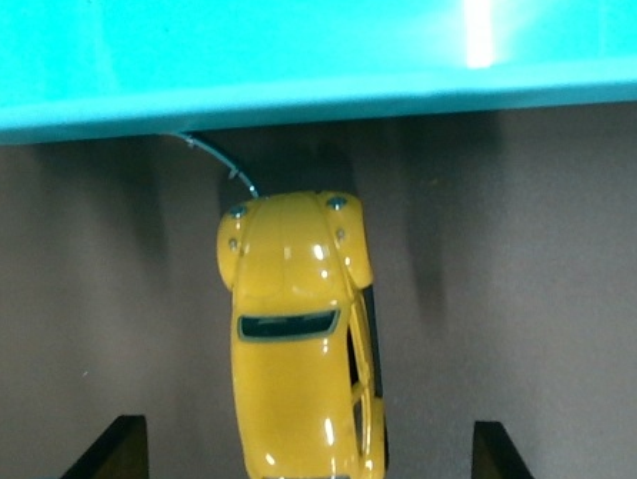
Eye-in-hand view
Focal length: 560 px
**Question:** Find the depth of point column 584, row 406. (Unit: cm)
**Answer:** 18.8 cm

**Question:** i need the depth for point column 474, row 352
(Unit: cm)
**Answer:** 19.1 cm

**Question:** What's the z-distance of point column 196, row 332 from the camera (cm)?
**Answer:** 20.5 cm

**Question:** I need the actual distance from point column 474, row 352 to point column 497, row 245, not the on-screen one. (Unit: cm)
**Answer:** 3.9 cm

**Question:** Estimate how far from the lens point column 456, row 298 is. (Unit: cm)
**Answer:** 19.0 cm

**Question:** What's the depth to point column 207, row 272 (cm)?
**Answer:** 20.2 cm

